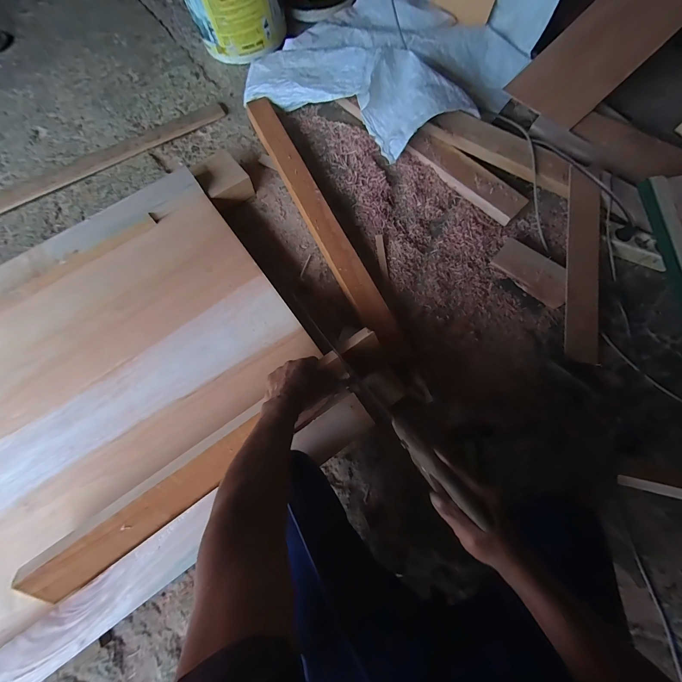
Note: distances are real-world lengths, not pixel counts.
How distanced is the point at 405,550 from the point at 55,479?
0.66 metres

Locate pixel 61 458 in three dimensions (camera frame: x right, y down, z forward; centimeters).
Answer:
(-52.3, 22.0, 58.7)

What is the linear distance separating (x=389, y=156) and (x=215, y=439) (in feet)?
2.48

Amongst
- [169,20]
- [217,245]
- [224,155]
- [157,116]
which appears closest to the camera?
[217,245]

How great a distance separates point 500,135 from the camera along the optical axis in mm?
790

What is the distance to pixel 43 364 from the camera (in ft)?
2.12

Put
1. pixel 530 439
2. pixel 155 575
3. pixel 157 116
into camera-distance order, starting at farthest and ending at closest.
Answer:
pixel 157 116, pixel 530 439, pixel 155 575

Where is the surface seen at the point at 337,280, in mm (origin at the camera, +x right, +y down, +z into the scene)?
(-8, -141, 733)

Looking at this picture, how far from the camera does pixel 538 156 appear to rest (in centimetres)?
77.9

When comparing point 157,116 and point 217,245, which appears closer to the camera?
point 217,245

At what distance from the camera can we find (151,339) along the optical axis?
25.52 inches

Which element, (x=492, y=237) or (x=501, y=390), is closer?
(x=501, y=390)

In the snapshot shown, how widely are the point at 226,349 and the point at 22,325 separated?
43.4 centimetres

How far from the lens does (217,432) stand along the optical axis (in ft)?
1.74

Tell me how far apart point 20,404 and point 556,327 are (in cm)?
112.9

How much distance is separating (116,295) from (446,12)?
1.27m

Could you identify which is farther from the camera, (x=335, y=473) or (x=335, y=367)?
(x=335, y=473)

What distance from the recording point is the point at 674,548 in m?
0.57

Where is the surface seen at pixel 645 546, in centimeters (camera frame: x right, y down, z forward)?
(55.5, 37.4, 57.3)

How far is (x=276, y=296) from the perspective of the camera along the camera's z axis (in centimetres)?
66.4

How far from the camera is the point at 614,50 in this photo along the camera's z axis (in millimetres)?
853

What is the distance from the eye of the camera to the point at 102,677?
545 millimetres

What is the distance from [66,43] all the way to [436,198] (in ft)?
4.25
